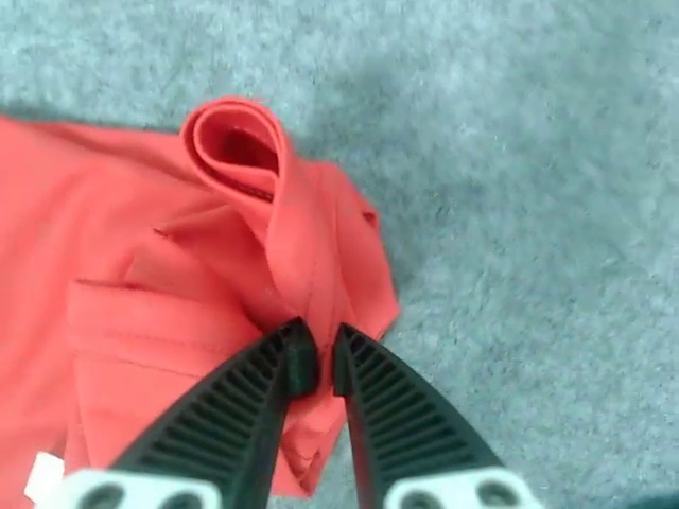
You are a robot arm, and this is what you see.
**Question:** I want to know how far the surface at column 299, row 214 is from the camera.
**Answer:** Roughly 5.1in.

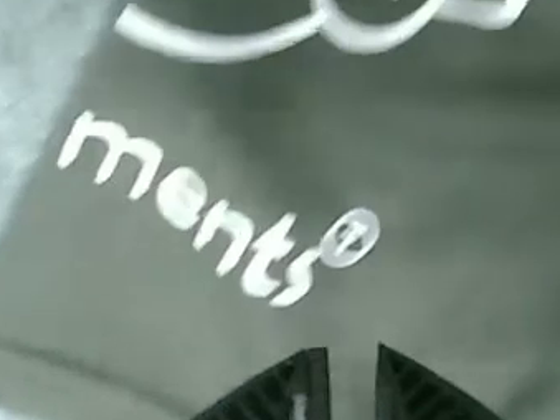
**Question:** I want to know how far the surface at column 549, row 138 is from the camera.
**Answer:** Roughly 6.8in.

